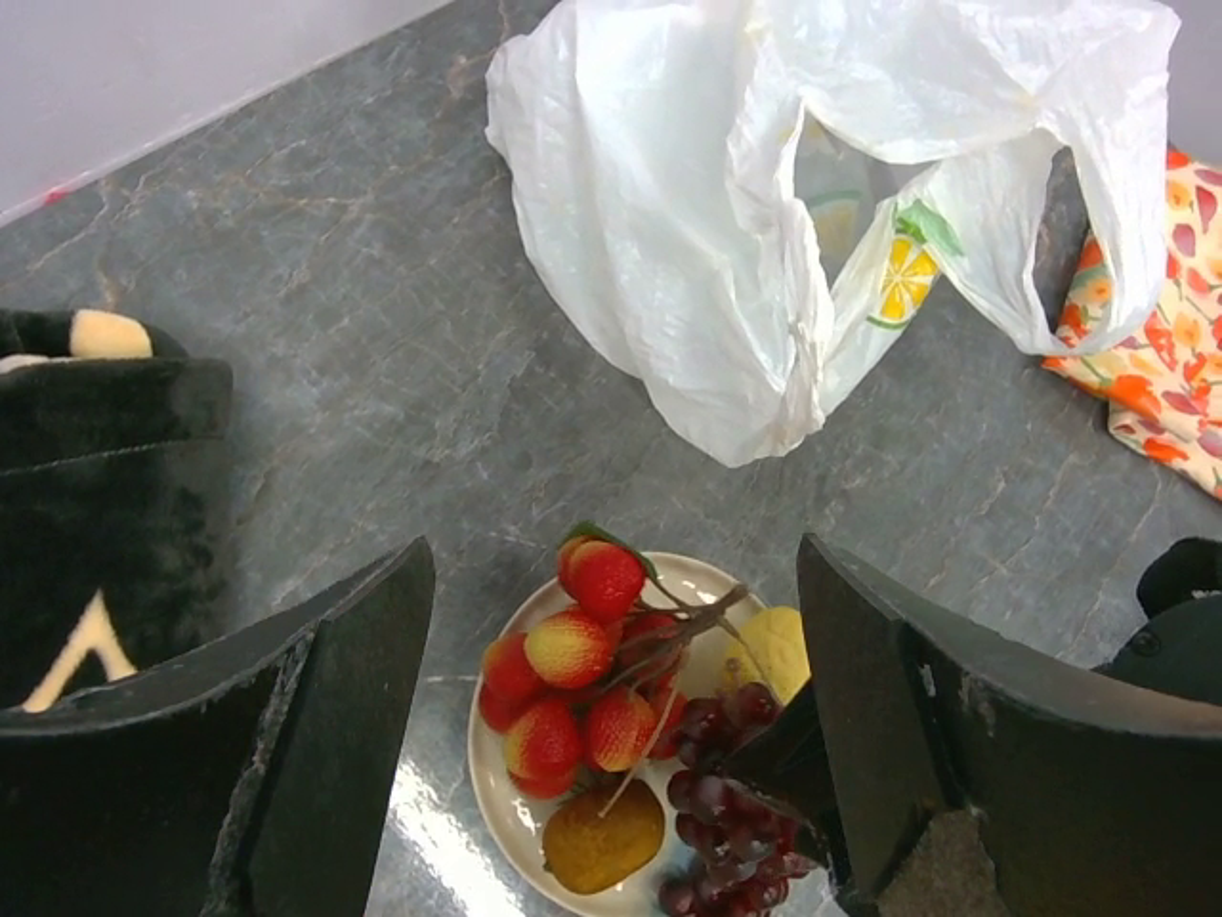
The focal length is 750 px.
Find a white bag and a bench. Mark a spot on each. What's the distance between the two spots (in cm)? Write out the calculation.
White bag: at (669, 232), depth ≈ 38.2 cm
Bench: at (342, 289), depth ≈ 47.5 cm
Offset in the image plane ≈ 20.2 cm
Depth offset = 47.5 − 38.2 = 9.3 cm
Straight-line distance = √(offset in the image plane² + depth offset²) = √(20.2² + 9.3²) = 22.2 cm
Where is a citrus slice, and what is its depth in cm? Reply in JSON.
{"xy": [904, 277], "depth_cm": 46.3}
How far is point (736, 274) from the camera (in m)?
0.38
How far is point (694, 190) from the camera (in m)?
0.38
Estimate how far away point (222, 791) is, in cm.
7.1
